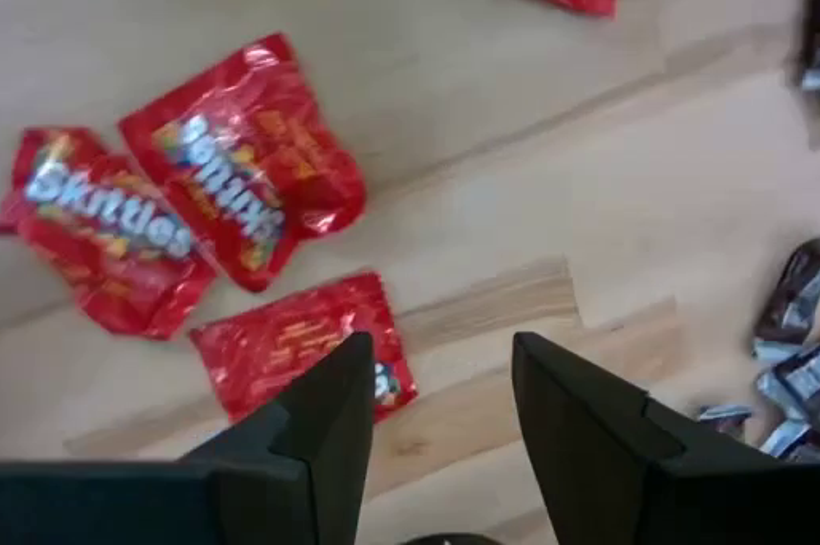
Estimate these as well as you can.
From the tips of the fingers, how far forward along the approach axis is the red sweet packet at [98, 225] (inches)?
3.2

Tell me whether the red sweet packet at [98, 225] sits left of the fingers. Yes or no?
yes

